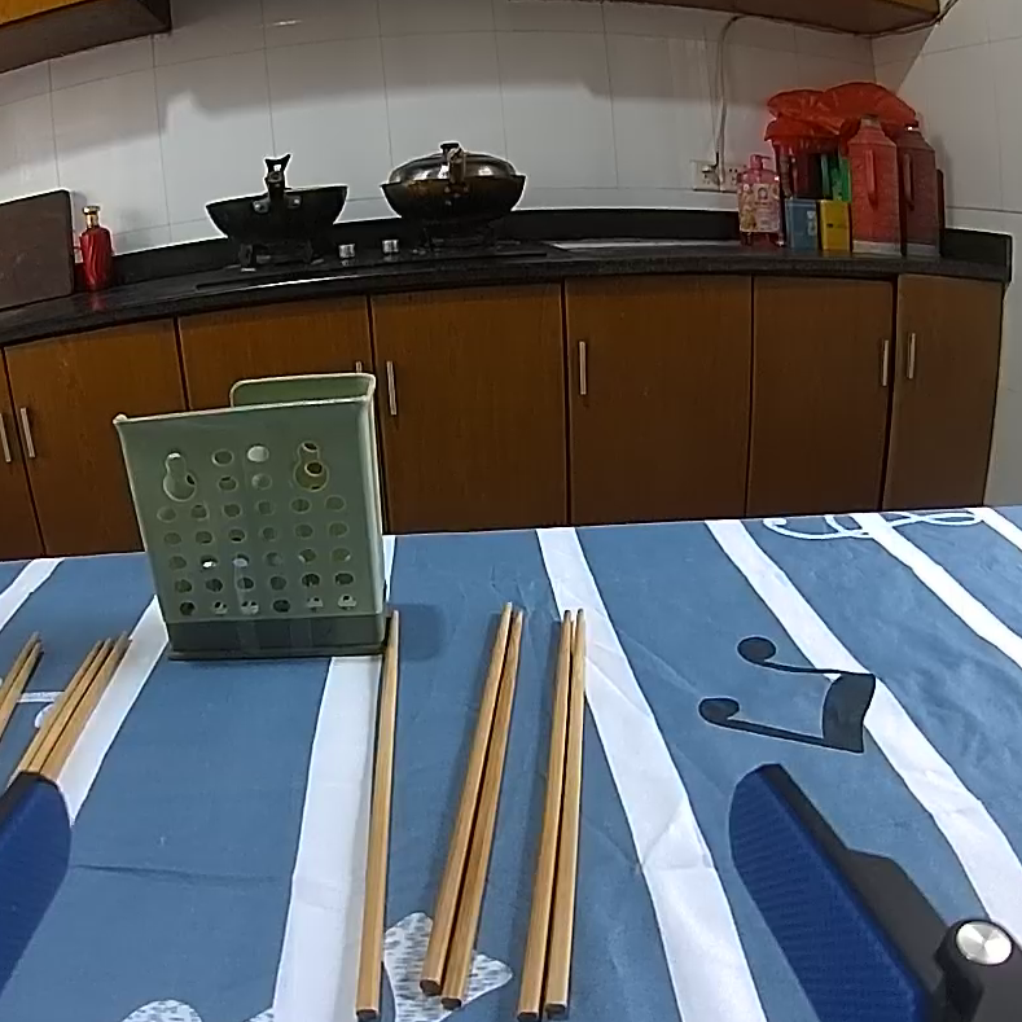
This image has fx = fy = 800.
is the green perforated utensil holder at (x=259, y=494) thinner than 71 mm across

no

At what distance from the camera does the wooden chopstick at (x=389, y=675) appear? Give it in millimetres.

405

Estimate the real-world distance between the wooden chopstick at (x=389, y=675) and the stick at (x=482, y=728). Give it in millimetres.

68

